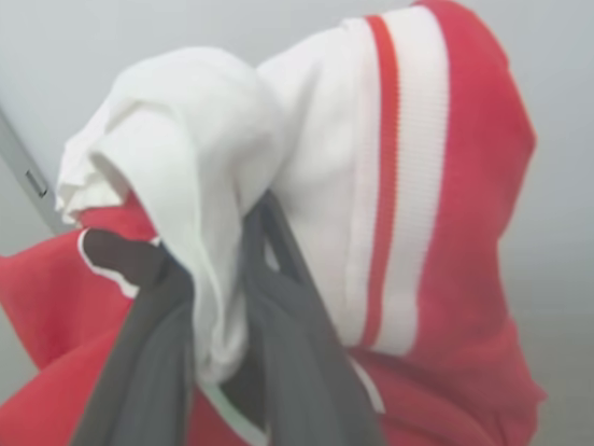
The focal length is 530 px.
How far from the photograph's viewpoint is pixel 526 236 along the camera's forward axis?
0.535m

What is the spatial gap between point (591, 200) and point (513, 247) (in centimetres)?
8.3

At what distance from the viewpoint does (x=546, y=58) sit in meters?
0.419

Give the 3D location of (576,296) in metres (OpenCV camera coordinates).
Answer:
(0.284, 0.074, 0.574)

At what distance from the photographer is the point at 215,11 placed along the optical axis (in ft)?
1.425

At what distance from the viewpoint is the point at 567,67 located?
1.379ft

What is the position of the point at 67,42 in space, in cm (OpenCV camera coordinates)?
(-22.0, -17.2, 47.6)

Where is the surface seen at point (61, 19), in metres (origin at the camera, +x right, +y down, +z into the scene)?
(-0.219, -0.188, 0.461)

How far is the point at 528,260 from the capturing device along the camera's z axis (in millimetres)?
555

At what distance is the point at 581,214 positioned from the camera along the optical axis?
507mm

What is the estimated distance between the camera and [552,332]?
0.432 meters

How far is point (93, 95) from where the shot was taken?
1.688 ft

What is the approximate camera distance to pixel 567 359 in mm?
411
